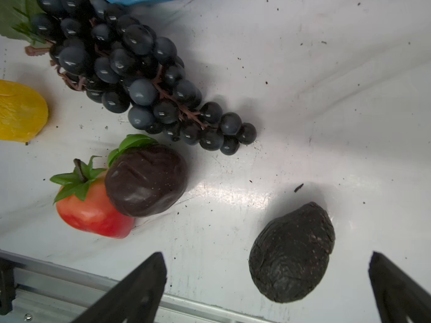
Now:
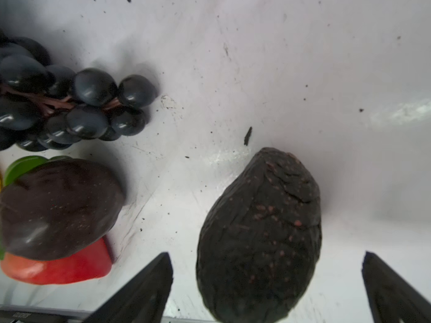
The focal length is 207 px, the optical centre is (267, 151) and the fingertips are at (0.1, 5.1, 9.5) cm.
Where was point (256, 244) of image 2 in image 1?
[307, 254]
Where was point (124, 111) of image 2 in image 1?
[234, 141]
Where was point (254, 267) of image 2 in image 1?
[303, 266]
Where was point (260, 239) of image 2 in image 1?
[309, 253]
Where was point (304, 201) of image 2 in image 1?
[331, 240]
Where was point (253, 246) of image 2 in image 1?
[305, 255]
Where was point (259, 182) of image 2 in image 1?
[316, 223]
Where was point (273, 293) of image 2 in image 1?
[307, 283]
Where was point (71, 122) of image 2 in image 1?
[208, 137]
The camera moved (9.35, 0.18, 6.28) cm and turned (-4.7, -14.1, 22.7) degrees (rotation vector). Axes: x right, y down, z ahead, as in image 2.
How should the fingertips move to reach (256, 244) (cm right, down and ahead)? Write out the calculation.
In image 1: (307, 254)
Lens distortion: small
With the camera's turn undone = (307, 254) rotated by (4.7, 14.1, -22.7) degrees = (397, 208)
Parallax in x = 397 − 256 = 141 px
Pixels from centre = 397 − 267 = 130 px
Depth = (focal length × move right − pixels from centre × move ahead) / parallax = (207 × 9.35 − 130 × 6.28) / 141 = (1935.45 − 816.4) / 141 = 1119.05 / 141 = 7.9 cm
Right of the camera ≈ -0.4 cm
Down from the camera ≈ 3.3 cm
Offset = (right, down, depth) − fingertips = (-0.4, 3.3, 7.9) − (0.1, 5.1, 9.5) = (-0.5, -1.8, -1.6) cm
Would closing now pinch that exact spot? no
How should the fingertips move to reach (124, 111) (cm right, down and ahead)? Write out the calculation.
In image 1: (234, 141)
Lens distortion: small
With the camera's turn undone = (234, 141) rotated by (4.7, 14.1, -22.7) degrees = (279, 128)
Parallax in x = 279 − 124 = 155 px
Pixels from centre = 279 − 267 = 12 px
Depth = (focal length × move right − pixels from centre × move ahead) / parallax = (207 × 9.35 − 12 × 6.28) / 155 = (1935.45 − 75.36) / 155 = 1860.09 / 155 = 12.0 cm
Right of the camera = (x − centre x) × depth / focal length = (124 − 267) × 12.0 / 207 = -8.3 cm
Down from the camera = (y − centre y) × depth / focal length = (111 − 151) × 12.0 / 207 = -2.3 cm
Offset = (right, down, depth) − fingertips = (-8.3, -2.3, 12.0) − (0.1, 5.1, 9.5) = (-8.4, -7.4, 2.5) cm
Would closing now pinch that exact spot? no
